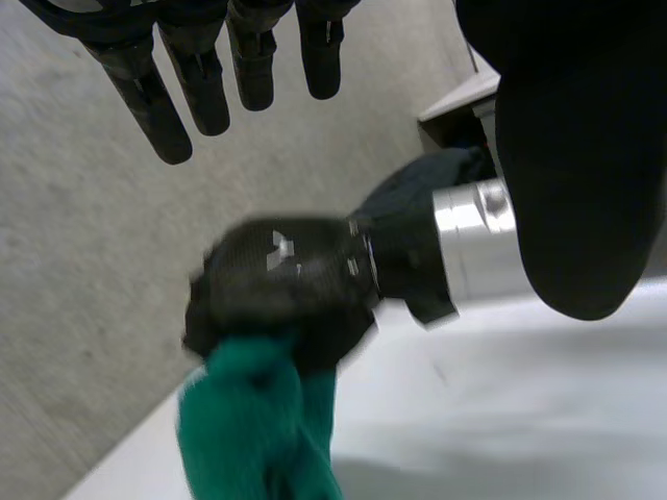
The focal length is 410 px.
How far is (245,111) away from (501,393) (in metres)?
0.850

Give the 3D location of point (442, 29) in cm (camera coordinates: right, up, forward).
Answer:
(57.4, 119.3, 216.2)

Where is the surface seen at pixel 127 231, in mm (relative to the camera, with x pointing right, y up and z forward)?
(-372, 39, 733)

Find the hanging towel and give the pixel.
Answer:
[250,427]

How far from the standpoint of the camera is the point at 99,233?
2.278 feet

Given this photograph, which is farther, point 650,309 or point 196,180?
point 196,180

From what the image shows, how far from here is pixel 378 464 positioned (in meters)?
0.389

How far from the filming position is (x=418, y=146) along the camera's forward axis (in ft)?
5.670

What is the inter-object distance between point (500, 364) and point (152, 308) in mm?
597

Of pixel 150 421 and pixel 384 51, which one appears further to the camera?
pixel 384 51

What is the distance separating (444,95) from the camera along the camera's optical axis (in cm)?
205.1

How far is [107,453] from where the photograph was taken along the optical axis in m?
0.649

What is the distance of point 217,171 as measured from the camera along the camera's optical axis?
90.5 centimetres

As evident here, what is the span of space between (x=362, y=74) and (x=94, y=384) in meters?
1.261

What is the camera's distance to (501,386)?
0.415 m

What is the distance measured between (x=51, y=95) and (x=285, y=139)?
0.540m

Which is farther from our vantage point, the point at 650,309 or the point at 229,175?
the point at 229,175

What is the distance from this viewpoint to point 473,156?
0.735 meters
